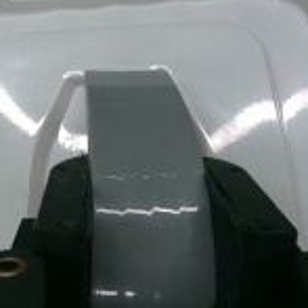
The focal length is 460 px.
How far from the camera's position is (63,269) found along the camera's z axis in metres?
0.075

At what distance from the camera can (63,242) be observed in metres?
0.074

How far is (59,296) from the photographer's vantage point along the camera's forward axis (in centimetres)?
7.5

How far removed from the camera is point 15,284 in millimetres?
64
